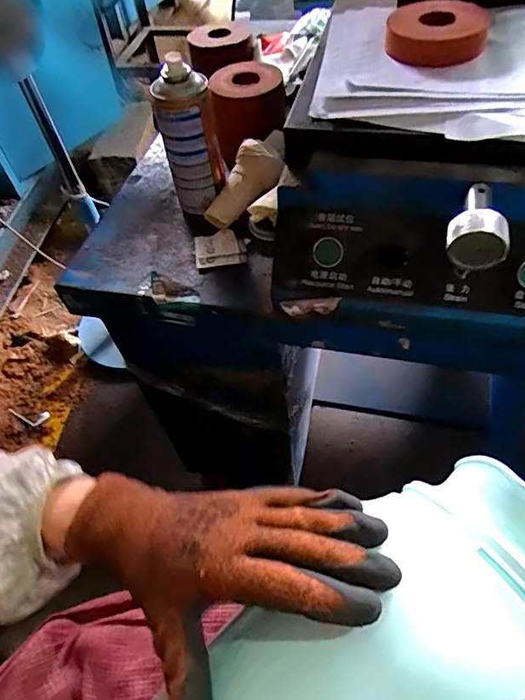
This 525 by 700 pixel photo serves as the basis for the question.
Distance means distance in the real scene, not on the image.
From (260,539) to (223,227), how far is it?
1.409 feet

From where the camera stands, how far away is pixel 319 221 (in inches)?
17.89

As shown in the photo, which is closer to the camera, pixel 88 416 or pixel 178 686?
pixel 178 686

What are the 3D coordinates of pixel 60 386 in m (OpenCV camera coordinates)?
(-0.563, 0.101, 1.344)

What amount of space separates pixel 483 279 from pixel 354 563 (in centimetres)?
29.7

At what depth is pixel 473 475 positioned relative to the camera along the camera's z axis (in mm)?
303

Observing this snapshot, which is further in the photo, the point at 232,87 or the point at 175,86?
the point at 232,87

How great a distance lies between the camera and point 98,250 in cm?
60.8

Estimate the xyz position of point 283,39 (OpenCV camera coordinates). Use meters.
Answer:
(0.039, -0.589, 0.887)

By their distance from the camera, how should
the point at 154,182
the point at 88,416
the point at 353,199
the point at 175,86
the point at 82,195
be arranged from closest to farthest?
the point at 353,199 < the point at 175,86 < the point at 154,182 < the point at 82,195 < the point at 88,416

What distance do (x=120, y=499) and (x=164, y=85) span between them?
1.392 ft

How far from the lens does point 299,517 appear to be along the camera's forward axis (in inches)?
10.64

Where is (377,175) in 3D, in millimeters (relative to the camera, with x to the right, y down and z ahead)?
(104, -159, 427)

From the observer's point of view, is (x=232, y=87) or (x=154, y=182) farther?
(x=154, y=182)

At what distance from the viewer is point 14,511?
11.10 inches

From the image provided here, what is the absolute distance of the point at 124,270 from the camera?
584mm

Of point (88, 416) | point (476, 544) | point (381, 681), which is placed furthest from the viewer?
point (88, 416)

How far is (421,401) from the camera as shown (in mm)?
1048

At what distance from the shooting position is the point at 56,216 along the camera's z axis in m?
1.561

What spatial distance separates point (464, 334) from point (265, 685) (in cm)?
34.4

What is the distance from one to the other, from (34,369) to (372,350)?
1125 millimetres

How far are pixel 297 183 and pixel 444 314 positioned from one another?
0.188 metres

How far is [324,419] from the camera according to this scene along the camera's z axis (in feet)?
3.735
